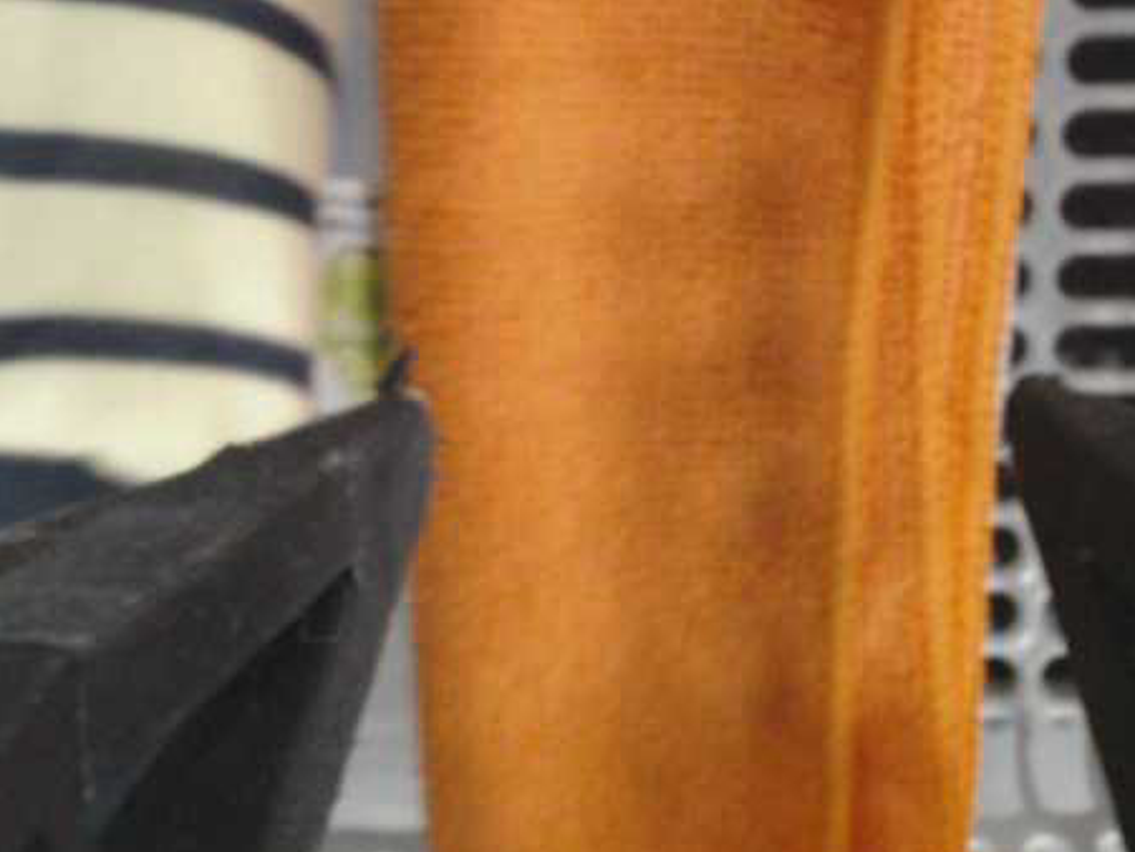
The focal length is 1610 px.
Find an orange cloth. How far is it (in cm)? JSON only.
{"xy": [712, 51], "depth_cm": 20.2}
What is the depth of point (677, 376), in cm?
21.2
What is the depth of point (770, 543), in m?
0.218
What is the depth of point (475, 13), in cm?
19.9
